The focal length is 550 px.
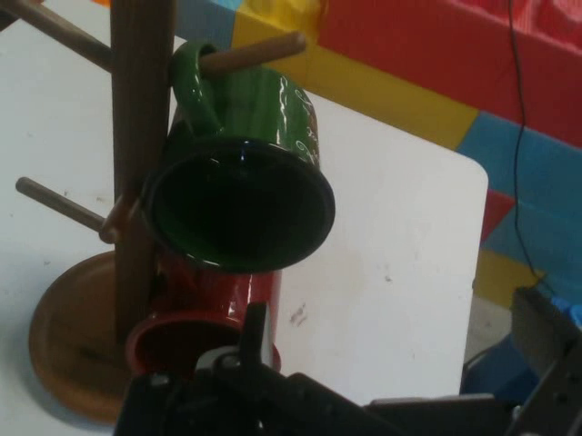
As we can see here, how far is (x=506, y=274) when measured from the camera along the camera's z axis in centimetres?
118.5

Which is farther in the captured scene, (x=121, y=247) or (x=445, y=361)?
(x=445, y=361)

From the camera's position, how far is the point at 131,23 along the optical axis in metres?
0.21

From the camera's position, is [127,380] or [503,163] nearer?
[127,380]

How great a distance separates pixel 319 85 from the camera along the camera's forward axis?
3.205 ft

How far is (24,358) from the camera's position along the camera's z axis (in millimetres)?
417

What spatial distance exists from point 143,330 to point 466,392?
91.0 cm

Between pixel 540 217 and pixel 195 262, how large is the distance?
90.3 cm

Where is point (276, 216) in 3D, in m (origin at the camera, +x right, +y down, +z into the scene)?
(-0.009, 0.000, 0.308)

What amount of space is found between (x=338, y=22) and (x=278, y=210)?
65.8cm

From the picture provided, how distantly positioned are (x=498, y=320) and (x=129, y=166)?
1164 millimetres

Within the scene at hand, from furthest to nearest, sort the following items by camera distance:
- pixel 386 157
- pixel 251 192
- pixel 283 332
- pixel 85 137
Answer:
1. pixel 386 157
2. pixel 85 137
3. pixel 283 332
4. pixel 251 192

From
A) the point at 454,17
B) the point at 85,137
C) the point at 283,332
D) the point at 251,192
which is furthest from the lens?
the point at 454,17

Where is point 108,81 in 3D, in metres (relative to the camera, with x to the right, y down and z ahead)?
(-0.208, -0.155, 0.629)

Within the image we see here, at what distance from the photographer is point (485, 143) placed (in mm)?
954

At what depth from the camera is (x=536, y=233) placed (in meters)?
1.06

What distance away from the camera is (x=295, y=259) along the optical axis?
0.935 feet

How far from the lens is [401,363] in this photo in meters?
0.49

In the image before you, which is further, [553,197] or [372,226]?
[553,197]

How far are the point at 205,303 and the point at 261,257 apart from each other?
0.198ft

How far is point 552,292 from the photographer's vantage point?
1159 millimetres

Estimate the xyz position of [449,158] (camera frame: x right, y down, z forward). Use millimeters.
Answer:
(195, -72, 682)

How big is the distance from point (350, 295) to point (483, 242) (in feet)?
2.28
